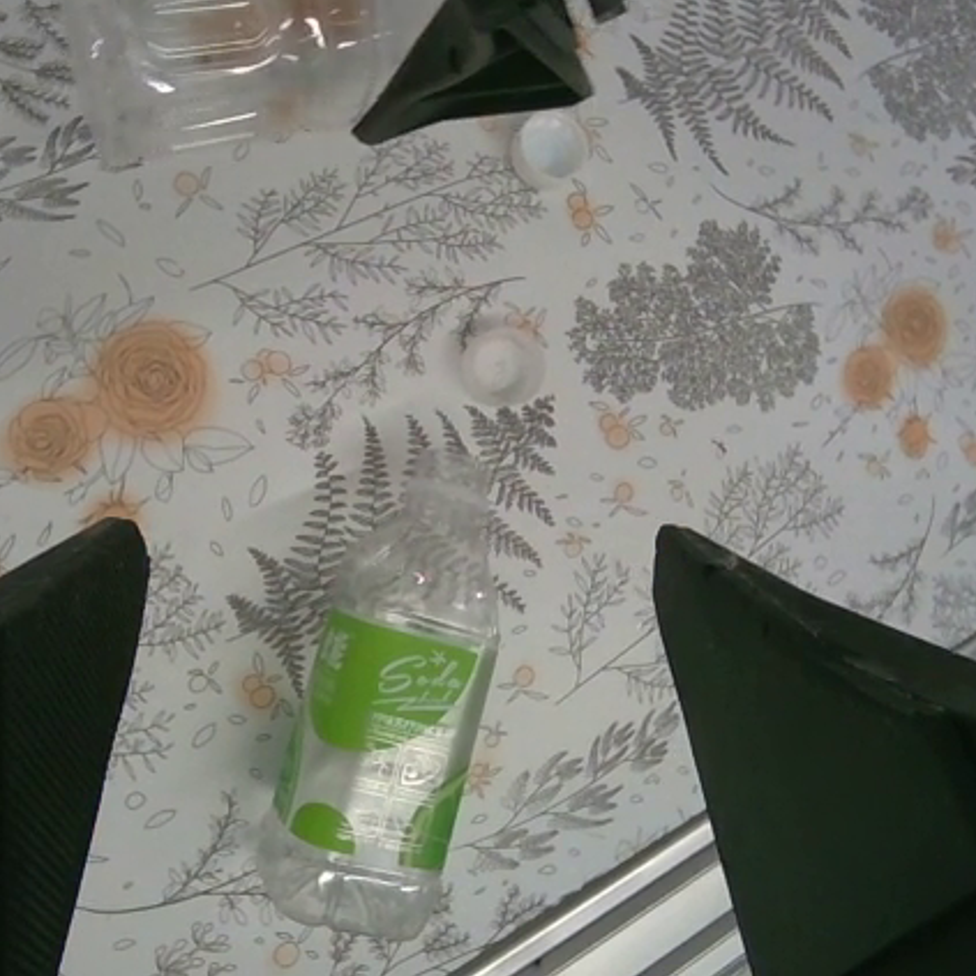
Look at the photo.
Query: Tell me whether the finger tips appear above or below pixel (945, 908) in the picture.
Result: above
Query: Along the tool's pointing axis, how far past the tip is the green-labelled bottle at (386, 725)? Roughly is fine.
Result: 3cm
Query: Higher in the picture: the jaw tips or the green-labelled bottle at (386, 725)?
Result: the jaw tips
